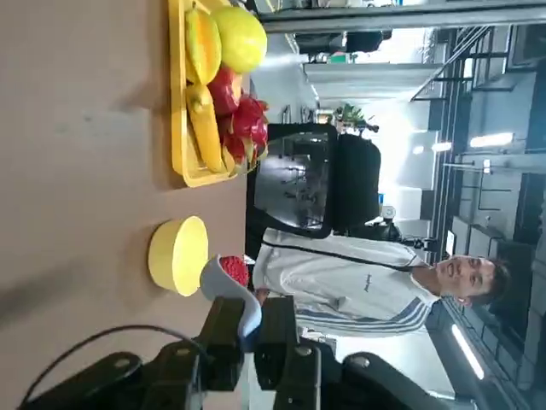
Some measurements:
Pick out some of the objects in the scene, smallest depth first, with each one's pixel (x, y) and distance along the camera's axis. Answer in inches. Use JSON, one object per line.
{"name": "yellow banana", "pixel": [200, 103], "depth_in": 17.5}
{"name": "yellow cup", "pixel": [178, 249], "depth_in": 19.7}
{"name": "red apple", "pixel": [225, 89], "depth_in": 21.1}
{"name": "yellow green pomelo", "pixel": [243, 38], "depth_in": 21.2}
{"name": "yellow tray", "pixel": [187, 162], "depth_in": 21.8}
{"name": "red dragon fruit", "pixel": [244, 133], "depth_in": 23.6}
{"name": "yellow banana", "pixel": [229, 163], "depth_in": 24.5}
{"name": "black office chair", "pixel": [315, 181], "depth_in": 56.5}
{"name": "green potted plant", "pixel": [347, 114], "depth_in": 246.4}

